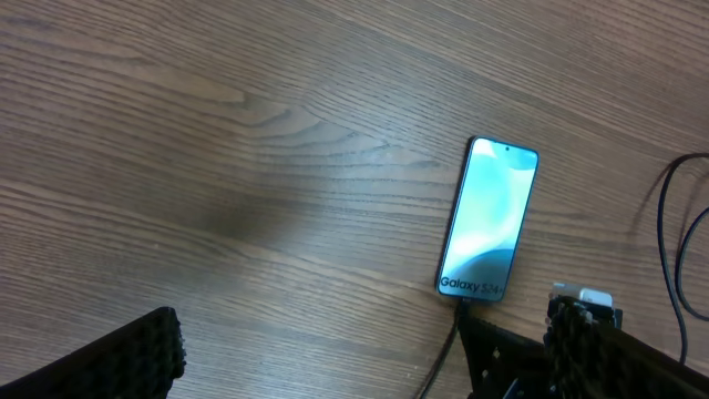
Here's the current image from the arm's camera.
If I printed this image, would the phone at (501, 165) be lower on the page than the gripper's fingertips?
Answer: no
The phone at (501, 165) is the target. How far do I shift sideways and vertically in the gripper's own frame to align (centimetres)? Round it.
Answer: 14 centimetres right, 5 centimetres down
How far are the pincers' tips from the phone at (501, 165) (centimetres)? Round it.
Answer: 29 centimetres
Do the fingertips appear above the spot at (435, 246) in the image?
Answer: no
